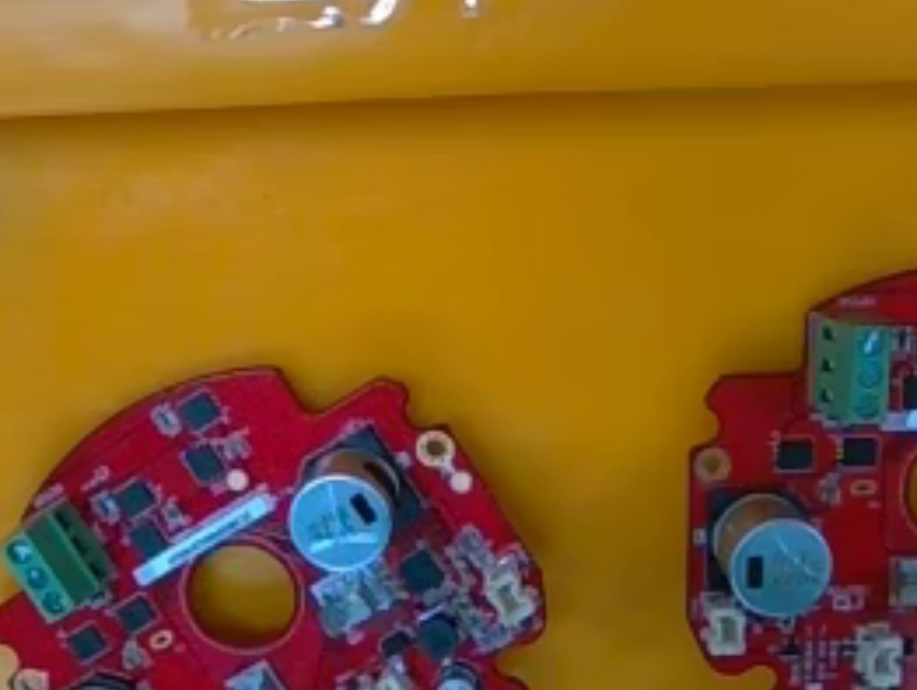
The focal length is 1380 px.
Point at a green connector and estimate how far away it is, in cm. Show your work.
Pixel: (57, 565)
Edges: (36, 519), (84, 605)
Span in pixels = sqrt((84 - 36)^2 + (605 - 519)^2) = 98 px
Actual span ≈ 1.6 cm
Distance = focal length * actual span / span in pixels = 1380 * 1.6 / 98 = 22.5 cm
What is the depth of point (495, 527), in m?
0.23
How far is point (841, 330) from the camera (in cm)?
21.5
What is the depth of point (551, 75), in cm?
14.9
